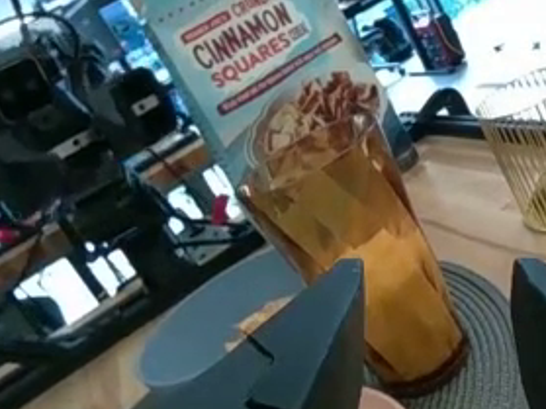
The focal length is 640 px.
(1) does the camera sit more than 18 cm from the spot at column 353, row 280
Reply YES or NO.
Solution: NO.
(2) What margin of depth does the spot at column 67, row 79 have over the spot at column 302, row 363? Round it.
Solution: 48 cm.
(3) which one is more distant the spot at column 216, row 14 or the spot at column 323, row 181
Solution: The spot at column 216, row 14.
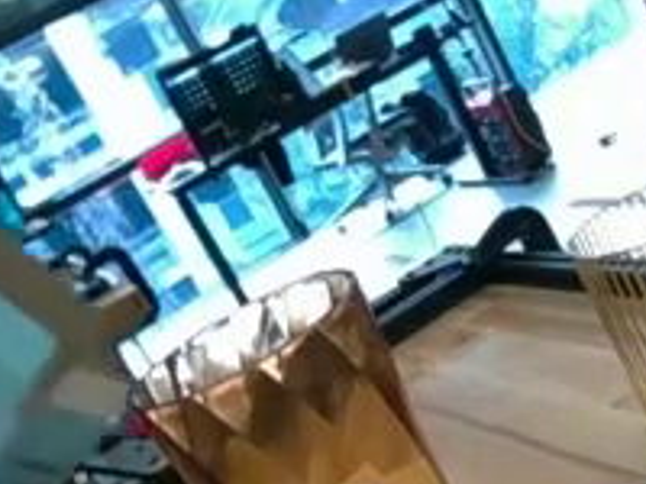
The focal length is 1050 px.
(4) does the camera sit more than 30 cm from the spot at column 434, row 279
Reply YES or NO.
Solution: YES.
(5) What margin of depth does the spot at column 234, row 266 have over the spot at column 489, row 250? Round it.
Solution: 298 cm.
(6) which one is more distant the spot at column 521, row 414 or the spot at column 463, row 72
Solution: The spot at column 463, row 72.
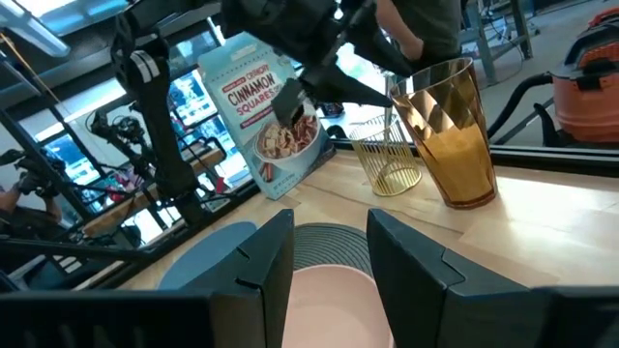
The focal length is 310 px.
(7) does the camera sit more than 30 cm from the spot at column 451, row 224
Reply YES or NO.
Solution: YES.
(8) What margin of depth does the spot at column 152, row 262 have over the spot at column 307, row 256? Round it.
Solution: 30 cm.
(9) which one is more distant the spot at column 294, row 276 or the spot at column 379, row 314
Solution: The spot at column 294, row 276.
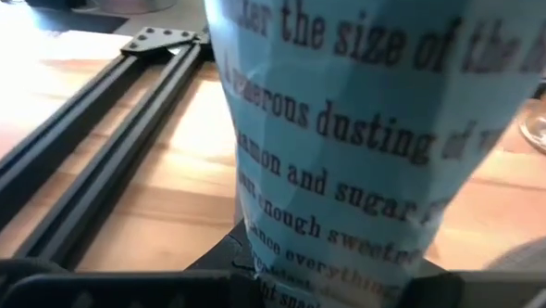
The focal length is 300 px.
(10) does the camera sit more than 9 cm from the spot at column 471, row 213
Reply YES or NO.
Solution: YES.
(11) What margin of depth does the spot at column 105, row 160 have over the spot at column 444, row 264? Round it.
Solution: 3 cm.
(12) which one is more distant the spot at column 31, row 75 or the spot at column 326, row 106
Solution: The spot at column 31, row 75.
